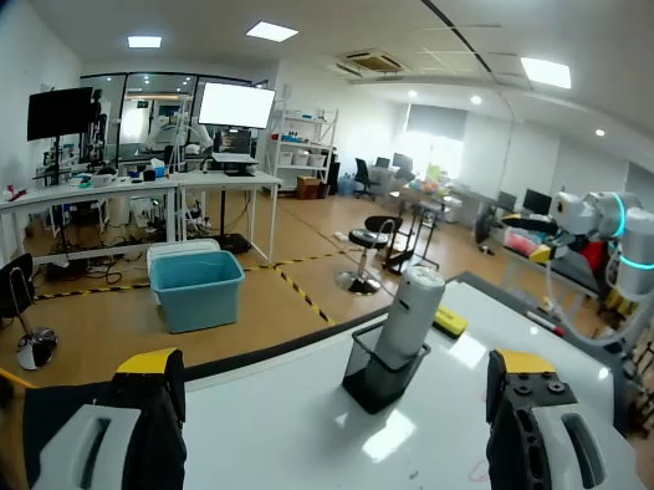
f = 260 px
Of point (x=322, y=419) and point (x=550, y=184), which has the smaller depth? point (x=322, y=419)
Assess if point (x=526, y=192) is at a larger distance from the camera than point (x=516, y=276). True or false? true
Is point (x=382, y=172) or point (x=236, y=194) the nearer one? point (x=236, y=194)
